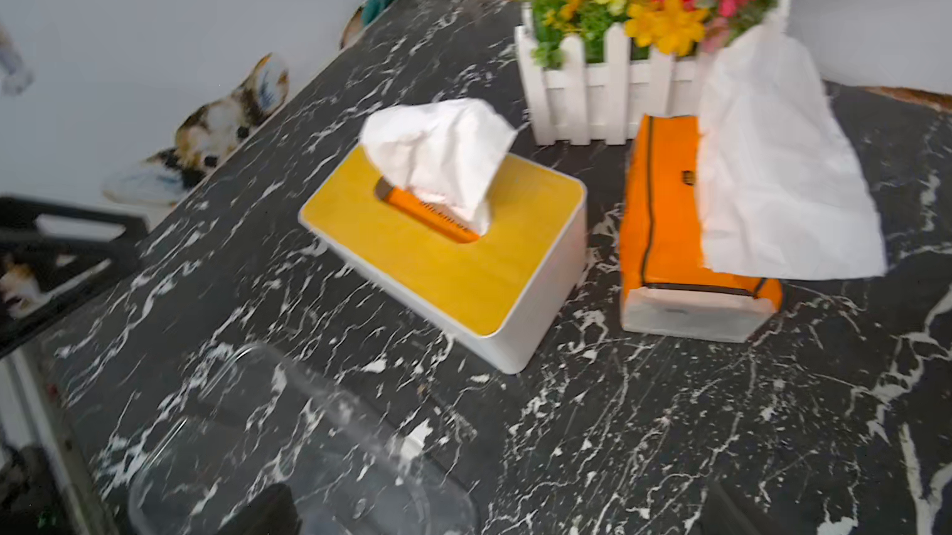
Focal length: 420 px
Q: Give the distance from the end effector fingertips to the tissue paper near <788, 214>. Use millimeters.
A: Approx. 241 millimeters
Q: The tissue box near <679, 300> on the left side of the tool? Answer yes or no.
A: No
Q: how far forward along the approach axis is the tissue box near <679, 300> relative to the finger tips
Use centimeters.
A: Approx. 17.7 centimeters
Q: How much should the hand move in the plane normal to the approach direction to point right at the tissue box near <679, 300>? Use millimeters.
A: Right by 116 millimeters and down by 57 millimeters
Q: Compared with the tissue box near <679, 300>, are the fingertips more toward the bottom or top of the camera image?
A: Bottom
